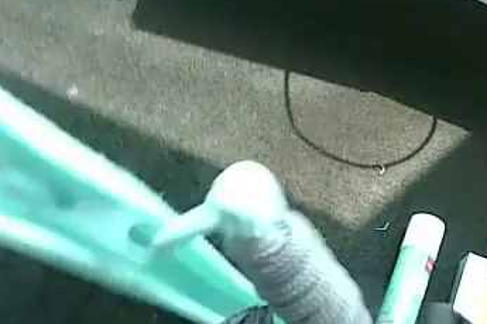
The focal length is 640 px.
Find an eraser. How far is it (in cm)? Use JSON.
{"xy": [475, 293], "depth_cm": 36.1}
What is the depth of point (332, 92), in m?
0.428
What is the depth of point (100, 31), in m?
0.435
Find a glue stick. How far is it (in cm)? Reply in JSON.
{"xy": [407, 272], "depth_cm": 36.5}
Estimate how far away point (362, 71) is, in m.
0.438
